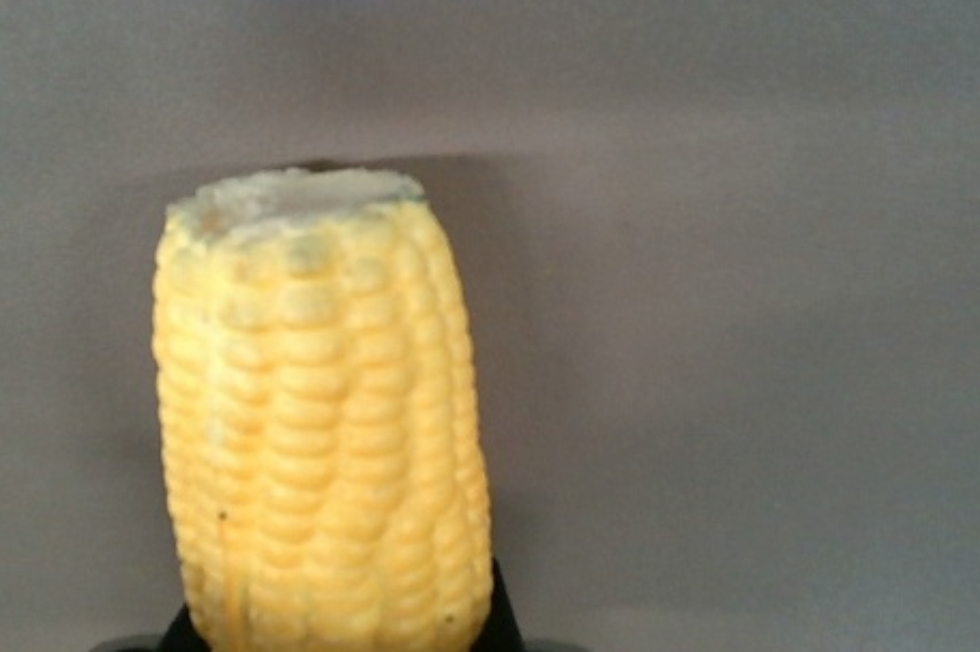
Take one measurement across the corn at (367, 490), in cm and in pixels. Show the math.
Real size: about 4.2 cm
Edge pixels: (171, 511), (482, 478)
Apparent size = sqrt((482 - 171)^2 + (511 - 478)^2) = 313 px
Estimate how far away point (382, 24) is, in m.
0.118
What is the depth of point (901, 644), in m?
0.168
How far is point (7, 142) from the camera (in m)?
0.127
